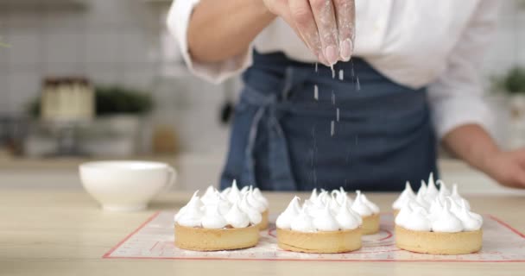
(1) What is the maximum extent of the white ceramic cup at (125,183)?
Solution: Roughly 11.6 centimeters at its longest.
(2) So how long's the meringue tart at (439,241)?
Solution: Around 9.1 centimeters, longest side.
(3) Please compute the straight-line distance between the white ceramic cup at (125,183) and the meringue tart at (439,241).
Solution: Around 40.8 centimeters, point to point.
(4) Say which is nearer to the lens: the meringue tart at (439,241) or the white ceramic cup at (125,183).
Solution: Pretty sure it's the meringue tart.
